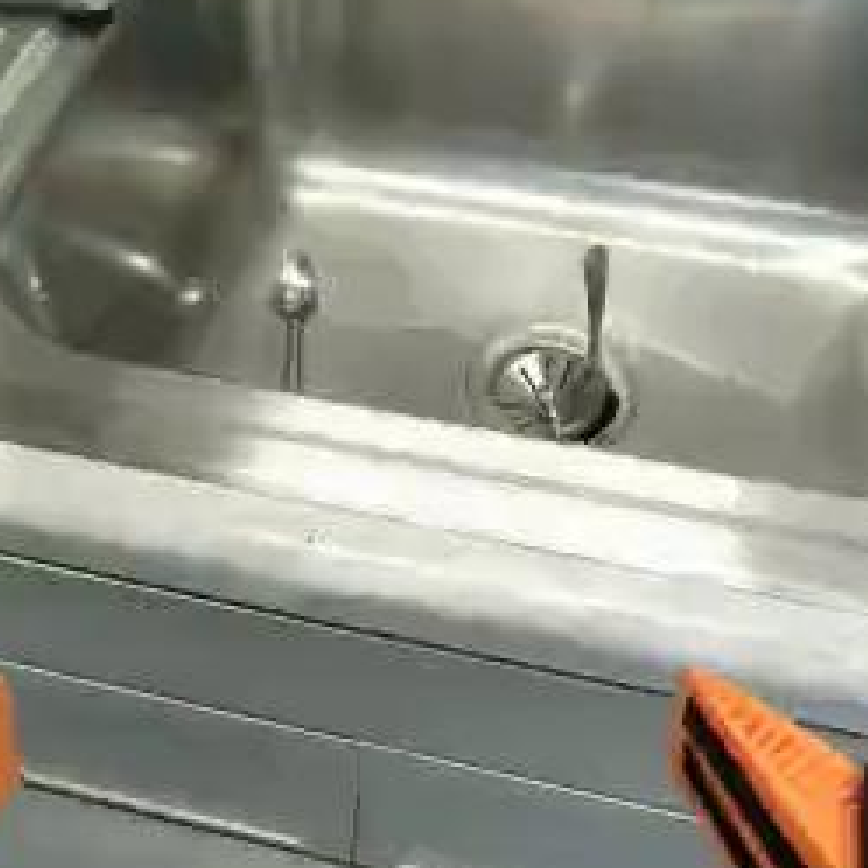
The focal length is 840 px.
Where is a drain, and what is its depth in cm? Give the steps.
Location: (551, 393)
Edge pixels: (481, 388), (617, 388)
Size in pixels = 617 − 481 = 136 px
Physical size ≈ 8.8 cm
Depth = focal length × physical size / size in pixels = 840 × 8.8 / 136 = 54.4 cm
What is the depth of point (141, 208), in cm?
46.0
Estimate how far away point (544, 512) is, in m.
0.292
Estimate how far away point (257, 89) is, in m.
0.560
